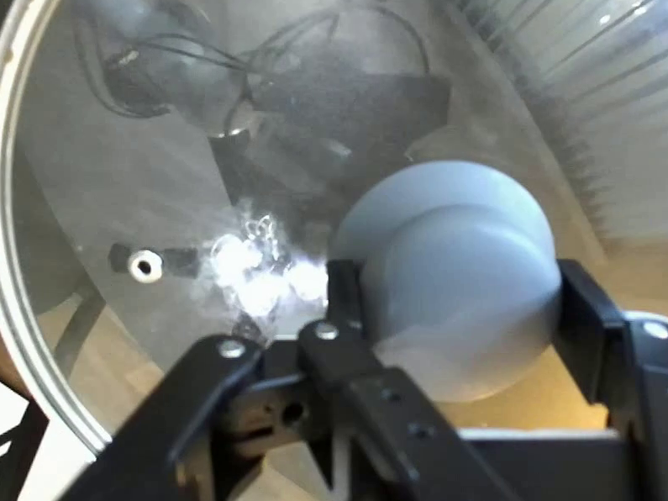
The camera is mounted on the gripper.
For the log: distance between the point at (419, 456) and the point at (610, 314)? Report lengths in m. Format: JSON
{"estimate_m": 0.07}
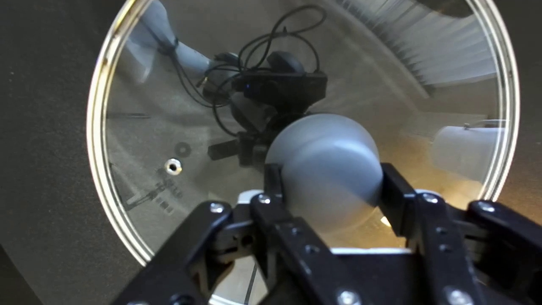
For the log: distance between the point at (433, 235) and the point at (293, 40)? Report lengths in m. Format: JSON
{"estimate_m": 0.13}
